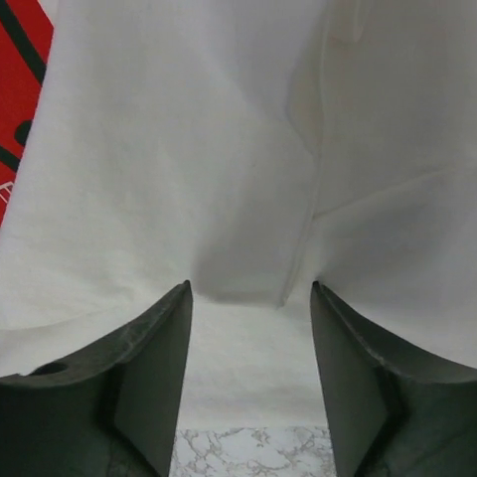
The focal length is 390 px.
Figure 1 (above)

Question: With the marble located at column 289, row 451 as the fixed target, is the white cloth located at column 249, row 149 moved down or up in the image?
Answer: Down.

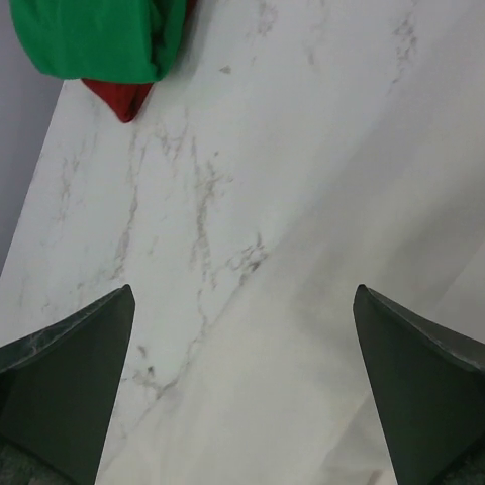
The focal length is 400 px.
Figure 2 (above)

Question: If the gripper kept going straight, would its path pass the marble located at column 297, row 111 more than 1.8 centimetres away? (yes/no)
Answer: Yes.

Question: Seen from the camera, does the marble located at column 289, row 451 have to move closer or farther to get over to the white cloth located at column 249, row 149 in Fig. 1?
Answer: Closer.

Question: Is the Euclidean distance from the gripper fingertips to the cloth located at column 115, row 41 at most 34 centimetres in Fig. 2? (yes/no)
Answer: Yes.

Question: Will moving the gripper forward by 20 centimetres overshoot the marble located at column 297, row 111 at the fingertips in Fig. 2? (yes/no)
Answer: Yes.

